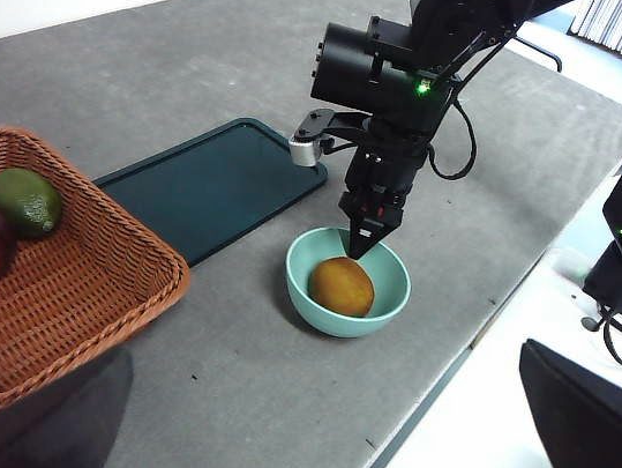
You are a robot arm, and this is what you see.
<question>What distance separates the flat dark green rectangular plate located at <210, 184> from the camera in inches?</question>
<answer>24.9 inches</answer>
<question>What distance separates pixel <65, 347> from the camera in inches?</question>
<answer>17.8 inches</answer>
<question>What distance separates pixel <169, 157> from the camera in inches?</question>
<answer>25.8 inches</answer>
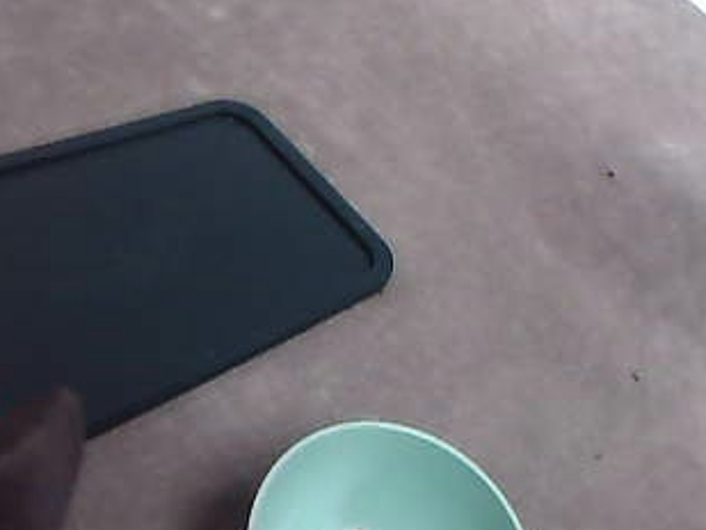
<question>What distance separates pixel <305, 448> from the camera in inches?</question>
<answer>17.6 inches</answer>
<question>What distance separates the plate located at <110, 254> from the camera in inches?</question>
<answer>21.5 inches</answer>
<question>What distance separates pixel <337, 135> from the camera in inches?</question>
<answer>26.9 inches</answer>
